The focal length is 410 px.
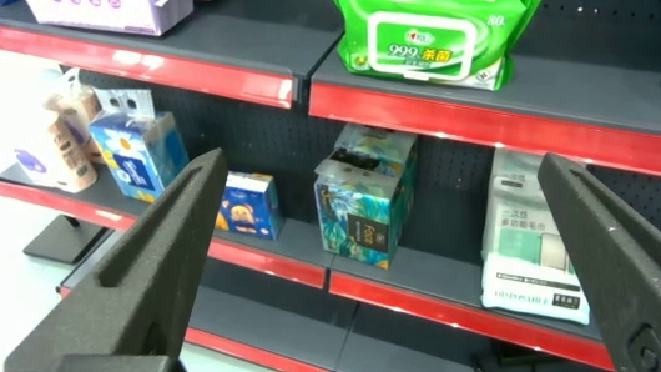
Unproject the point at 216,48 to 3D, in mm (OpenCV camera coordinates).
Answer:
(-146, -180, 547)

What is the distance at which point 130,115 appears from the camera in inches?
31.21

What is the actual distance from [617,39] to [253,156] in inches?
28.74

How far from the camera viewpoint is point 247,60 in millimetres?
517

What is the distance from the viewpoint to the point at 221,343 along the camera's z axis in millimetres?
1017

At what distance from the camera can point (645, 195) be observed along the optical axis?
0.752 m

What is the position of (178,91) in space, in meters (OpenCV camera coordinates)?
(-0.341, -0.215, 0.967)

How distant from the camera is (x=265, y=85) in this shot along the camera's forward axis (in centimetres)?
51.1

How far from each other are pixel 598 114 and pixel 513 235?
1.055 feet

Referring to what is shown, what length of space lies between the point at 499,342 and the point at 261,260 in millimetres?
633

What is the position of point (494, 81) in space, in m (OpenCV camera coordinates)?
(0.185, -0.117, 0.451)

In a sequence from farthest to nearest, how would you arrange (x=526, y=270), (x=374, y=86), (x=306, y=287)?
(x=306, y=287) → (x=526, y=270) → (x=374, y=86)

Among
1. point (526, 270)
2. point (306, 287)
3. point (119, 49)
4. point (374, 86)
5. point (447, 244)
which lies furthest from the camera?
point (306, 287)

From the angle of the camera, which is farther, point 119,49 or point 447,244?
point 447,244

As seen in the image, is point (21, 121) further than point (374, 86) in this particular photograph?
Yes

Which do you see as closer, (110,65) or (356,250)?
(110,65)

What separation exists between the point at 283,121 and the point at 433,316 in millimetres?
498

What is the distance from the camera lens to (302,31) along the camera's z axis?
587mm

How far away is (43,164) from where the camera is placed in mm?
883

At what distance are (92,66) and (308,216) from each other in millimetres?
450

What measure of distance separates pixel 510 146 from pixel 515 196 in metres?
0.306

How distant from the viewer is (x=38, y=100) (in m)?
0.882

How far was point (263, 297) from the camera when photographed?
1.101 meters
